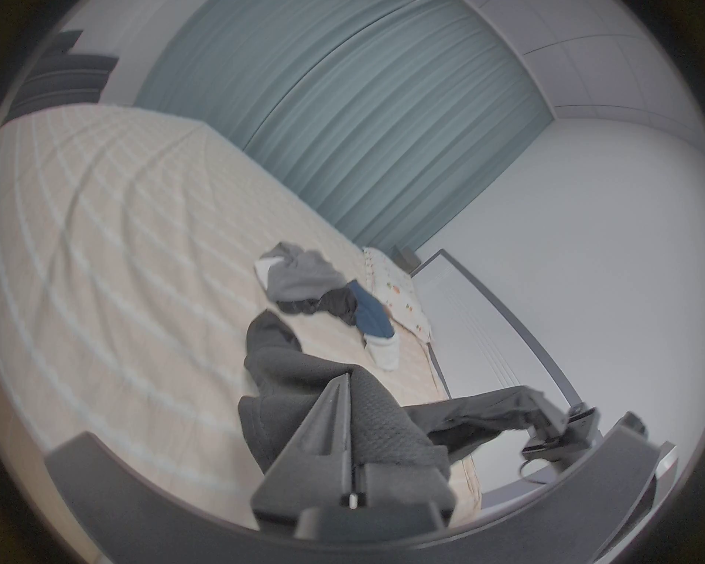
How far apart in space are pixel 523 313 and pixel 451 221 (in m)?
1.15

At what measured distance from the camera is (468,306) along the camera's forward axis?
0.93 m

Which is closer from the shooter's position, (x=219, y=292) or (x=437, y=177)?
(x=219, y=292)

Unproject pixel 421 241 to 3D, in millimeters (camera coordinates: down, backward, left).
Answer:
(-385, -1722, -648)

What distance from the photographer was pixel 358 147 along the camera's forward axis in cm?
128.0

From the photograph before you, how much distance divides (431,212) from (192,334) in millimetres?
1787

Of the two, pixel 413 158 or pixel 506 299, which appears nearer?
pixel 506 299

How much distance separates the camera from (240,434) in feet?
0.63

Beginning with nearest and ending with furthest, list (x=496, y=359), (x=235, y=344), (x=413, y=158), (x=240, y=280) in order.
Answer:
(x=235, y=344)
(x=240, y=280)
(x=496, y=359)
(x=413, y=158)

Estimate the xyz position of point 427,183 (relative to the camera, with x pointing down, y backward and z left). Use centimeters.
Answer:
(-83.1, -144.1, -63.1)

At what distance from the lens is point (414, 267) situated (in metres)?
1.55

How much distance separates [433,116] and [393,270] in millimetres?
1287

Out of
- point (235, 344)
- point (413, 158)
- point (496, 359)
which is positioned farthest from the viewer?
point (413, 158)

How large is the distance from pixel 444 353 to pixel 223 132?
7.134 feet

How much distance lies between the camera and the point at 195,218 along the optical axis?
37.7cm

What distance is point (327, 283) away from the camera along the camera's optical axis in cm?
48.0

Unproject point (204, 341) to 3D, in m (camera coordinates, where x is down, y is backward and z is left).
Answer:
(0.092, -0.245, 0.230)

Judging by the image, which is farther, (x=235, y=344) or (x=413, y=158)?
(x=413, y=158)

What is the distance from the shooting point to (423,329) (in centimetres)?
95.5

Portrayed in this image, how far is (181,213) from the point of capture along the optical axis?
1.140 ft

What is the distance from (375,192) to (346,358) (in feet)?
4.51

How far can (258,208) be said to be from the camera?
671mm

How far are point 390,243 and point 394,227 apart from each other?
0.15 metres
